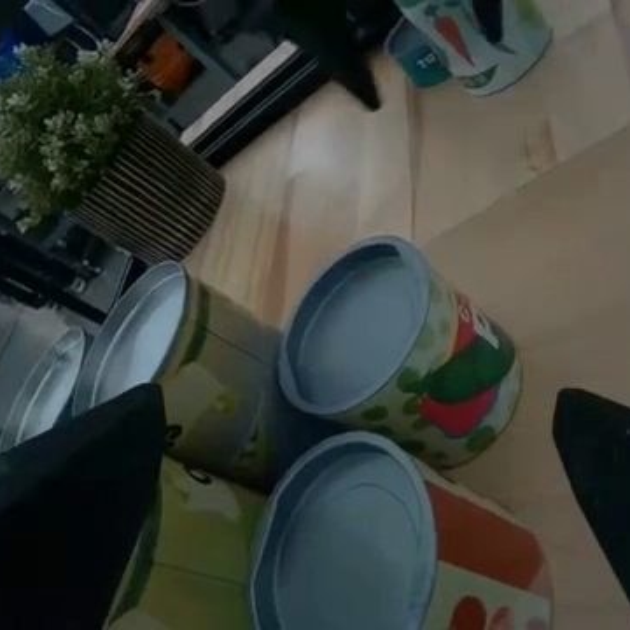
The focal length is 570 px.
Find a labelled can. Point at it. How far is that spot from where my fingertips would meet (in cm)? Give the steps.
Where the fingertips would meet: pixel (375, 419), depth ≈ 11.0 cm
Labelled can: pixel (382, 541), depth ≈ 14.2 cm
Forward = object depth - fingertip depth = 14.2 - 11.0 = 3.2 cm
Right of the fingertips ≈ 0.5 cm
Down from the fingertips ≈ 3.6 cm
Total distance = √(forward² + right² + down²) = √(3.2² + 0.5² + 3.6²) = 4.8 cm
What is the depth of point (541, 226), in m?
0.229
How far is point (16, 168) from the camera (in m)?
0.537
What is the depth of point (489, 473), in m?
0.193
